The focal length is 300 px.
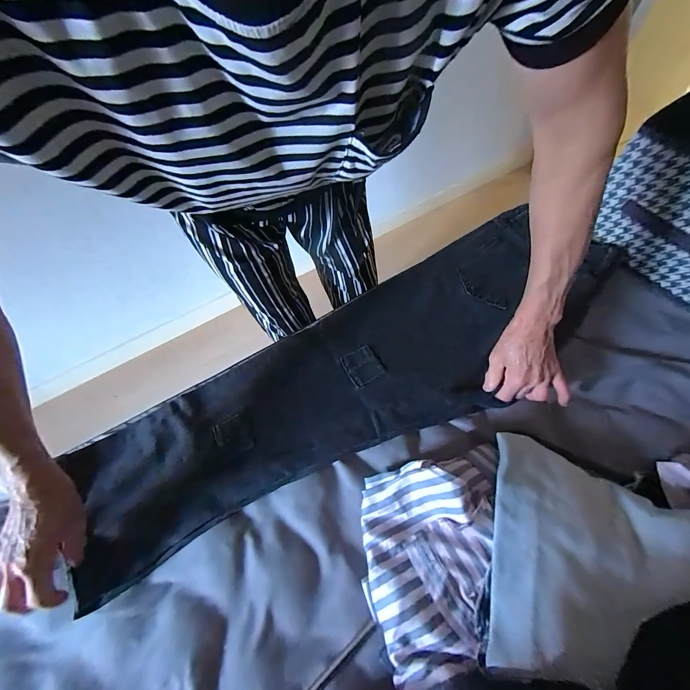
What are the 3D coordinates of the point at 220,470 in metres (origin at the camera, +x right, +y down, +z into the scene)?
(-0.179, 0.180, 0.434)

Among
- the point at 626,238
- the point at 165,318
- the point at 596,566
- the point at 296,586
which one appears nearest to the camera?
the point at 596,566

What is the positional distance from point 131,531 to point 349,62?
1.844ft

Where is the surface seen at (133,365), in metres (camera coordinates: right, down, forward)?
(-0.810, 0.079, 1.159)

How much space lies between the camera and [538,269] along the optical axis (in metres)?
0.367

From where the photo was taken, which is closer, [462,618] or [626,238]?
[462,618]

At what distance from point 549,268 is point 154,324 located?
1.212m

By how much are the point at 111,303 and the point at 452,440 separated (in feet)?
3.627

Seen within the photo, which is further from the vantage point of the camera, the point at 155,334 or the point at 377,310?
the point at 155,334

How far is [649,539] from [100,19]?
24.12 inches

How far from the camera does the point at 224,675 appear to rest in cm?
34.7

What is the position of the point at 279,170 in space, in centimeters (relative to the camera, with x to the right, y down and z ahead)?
(-5.3, -14.2, 24.6)

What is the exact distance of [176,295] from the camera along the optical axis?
1166 mm

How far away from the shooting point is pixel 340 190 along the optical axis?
49.3 centimetres

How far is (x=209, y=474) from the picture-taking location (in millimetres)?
432

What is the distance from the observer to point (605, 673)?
253mm

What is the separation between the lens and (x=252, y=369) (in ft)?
1.686

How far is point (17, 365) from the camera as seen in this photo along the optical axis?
0.301 meters

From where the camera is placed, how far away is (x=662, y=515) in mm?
346

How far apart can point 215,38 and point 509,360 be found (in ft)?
1.433

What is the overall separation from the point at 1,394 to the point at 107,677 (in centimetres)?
35.2

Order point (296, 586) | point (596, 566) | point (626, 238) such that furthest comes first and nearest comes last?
point (626, 238) → point (296, 586) → point (596, 566)

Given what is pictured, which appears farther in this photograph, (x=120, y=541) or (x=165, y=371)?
(x=165, y=371)
